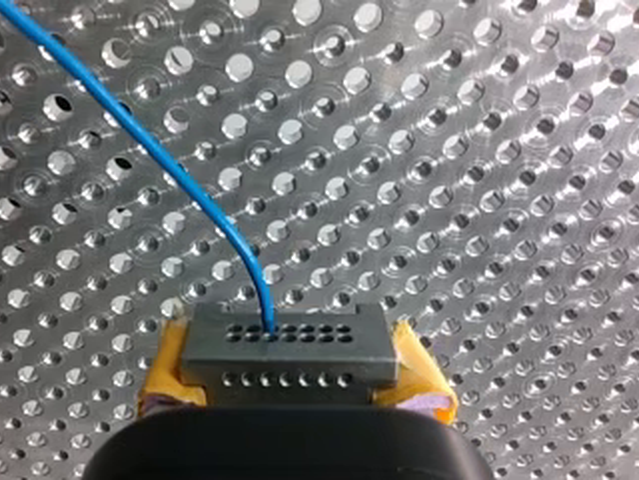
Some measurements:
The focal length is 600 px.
Prompt: Given the perforated table at (502, 201) and the grey connector at (290, 347), return the one closer to the camera.
Response: The grey connector.

Prompt: How far does the perforated table at (502, 201) sit from the grey connector at (290, 347)? A rough figure will do.
Response: 15cm.

Prompt: Please report the distance between the lens and point (416, 303). A rough figure will do.
Response: 26cm.

Prompt: What's farther from the viewpoint: point (520, 145) or point (30, 43)?
Response: Point (520, 145).

